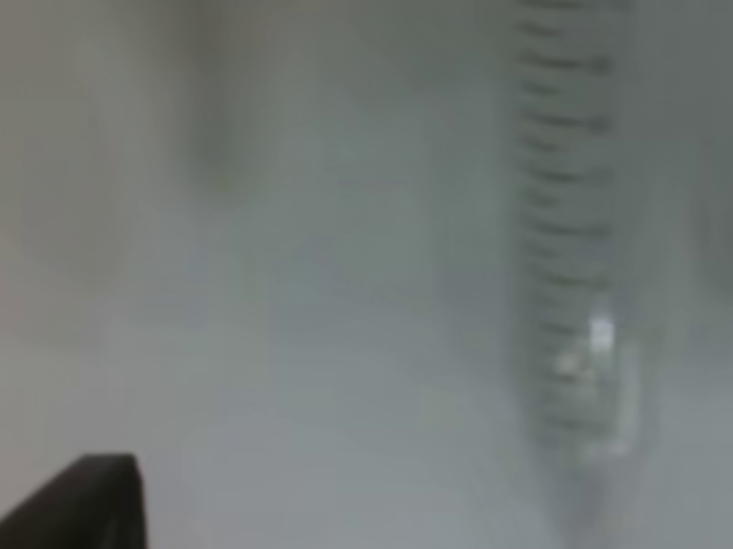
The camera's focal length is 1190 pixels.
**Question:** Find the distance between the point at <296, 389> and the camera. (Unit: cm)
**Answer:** 14.9

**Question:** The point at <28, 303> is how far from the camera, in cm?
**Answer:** 14.8

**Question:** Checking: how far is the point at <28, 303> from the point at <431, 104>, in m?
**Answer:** 0.055

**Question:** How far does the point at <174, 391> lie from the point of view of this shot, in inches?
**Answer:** 5.9

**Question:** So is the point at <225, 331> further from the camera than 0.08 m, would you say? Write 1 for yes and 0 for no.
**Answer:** 1

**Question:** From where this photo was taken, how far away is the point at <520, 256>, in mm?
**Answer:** 139

